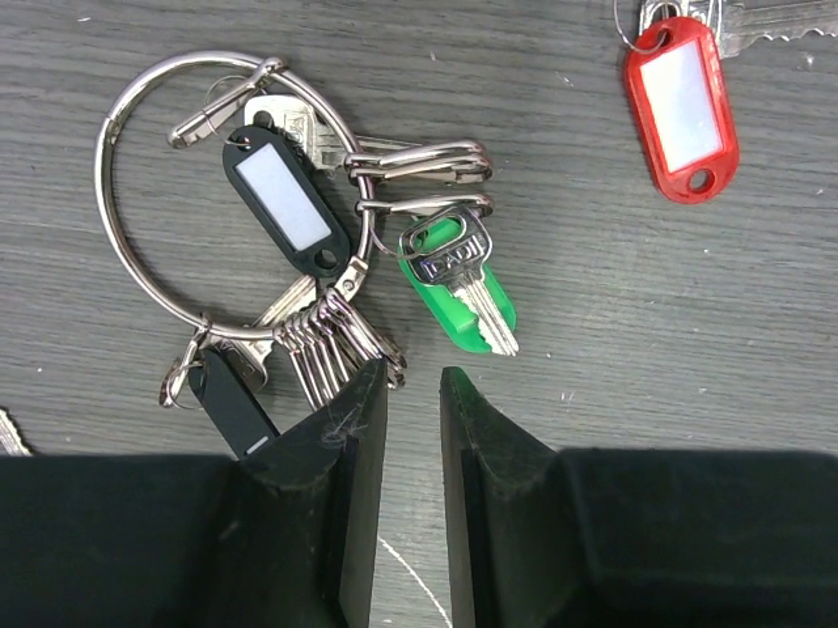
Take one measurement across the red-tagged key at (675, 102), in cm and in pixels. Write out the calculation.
Actual size ≈ 2.3 cm
Edge pixels: (633, 112), (726, 91)
Size in the image = √((726 - 633)² + (112 - 91)²) = 95 px
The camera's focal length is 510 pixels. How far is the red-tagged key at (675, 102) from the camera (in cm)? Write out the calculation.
Depth = focal length · actual size / size in the image = 510 · 2.3 / 95 = 12.3 cm
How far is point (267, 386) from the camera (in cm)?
17.9
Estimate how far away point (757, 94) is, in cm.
13.4
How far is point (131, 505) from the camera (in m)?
0.033
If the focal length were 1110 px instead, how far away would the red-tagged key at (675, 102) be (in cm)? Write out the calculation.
Depth = focal length · actual size / size in the image = 1110 · 2.3 / 95 = 26.9 cm
